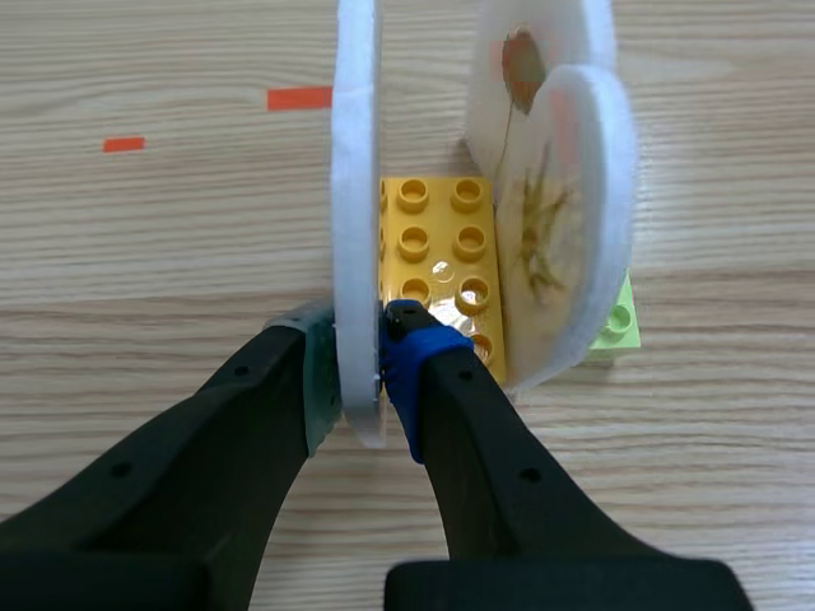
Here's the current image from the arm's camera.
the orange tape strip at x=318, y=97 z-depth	7 inches
